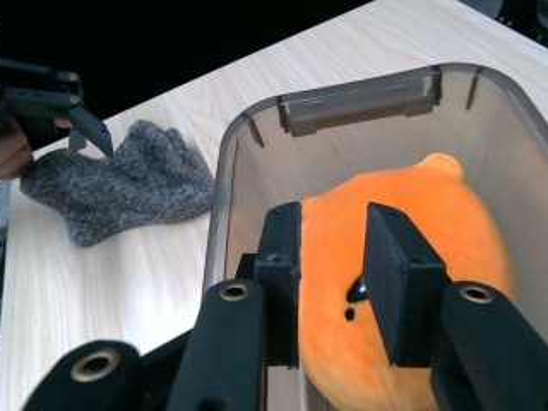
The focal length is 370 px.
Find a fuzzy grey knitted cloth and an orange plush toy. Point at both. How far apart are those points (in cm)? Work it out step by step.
Fuzzy grey knitted cloth: at (142, 187), depth ≈ 34.0 cm
Orange plush toy: at (423, 189), depth ≈ 19.8 cm
Gap in the image plane ≈ 20.8 cm
Depth gap = 34.0 - 19.8 = 14.2 cm
Straight-line distance = √(gap in the image plane² + depth gap²) = √(20.8² + 14.2²) = 25.2 cm
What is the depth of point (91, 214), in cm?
34.8
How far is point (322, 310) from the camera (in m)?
0.176
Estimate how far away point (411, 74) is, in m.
0.220
